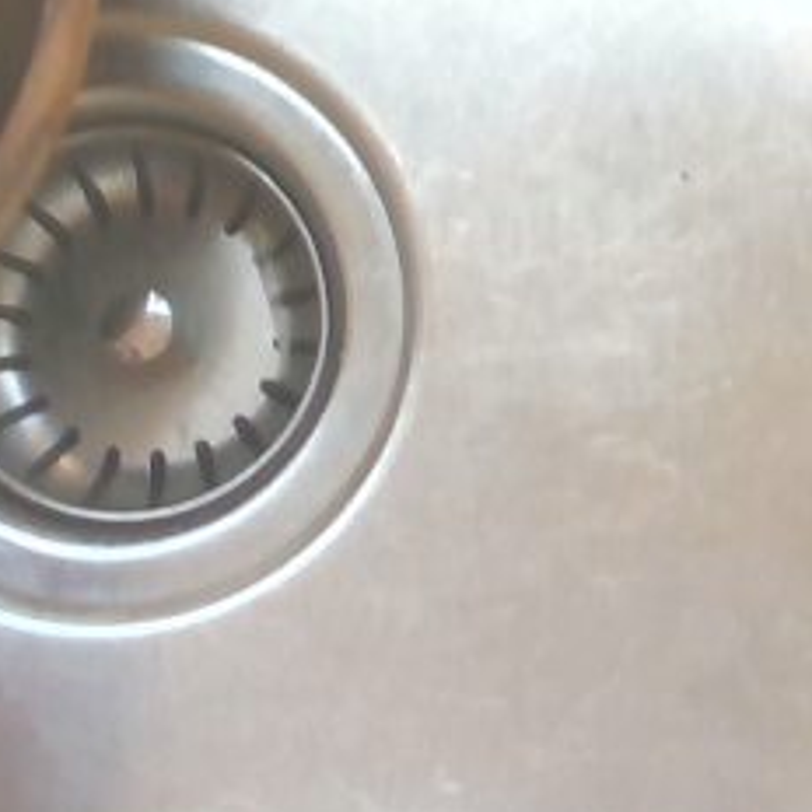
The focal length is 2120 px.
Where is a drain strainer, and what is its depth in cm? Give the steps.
Pixel: (131, 362)
Edges: (30, 495), (269, 176)
Apparent span = sqrt((269 - 30)^2 + (495 - 176)^2) = 399 px
True span ≈ 7.8 cm
Distance from the camera = focal length * true span / apparent span = 2120 * 7.8 / 399 = 41.4 cm
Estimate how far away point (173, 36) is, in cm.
42.3
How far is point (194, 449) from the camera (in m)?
0.42
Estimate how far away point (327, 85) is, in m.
0.42
